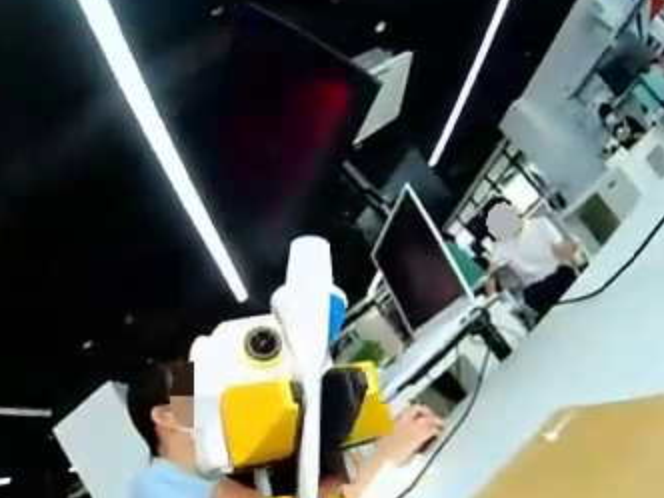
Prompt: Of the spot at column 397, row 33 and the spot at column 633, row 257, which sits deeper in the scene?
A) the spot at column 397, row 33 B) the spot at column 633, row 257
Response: A

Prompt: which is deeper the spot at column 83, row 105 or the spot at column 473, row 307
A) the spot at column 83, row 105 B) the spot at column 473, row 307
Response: A

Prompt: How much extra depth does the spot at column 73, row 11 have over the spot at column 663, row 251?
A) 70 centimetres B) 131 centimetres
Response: B

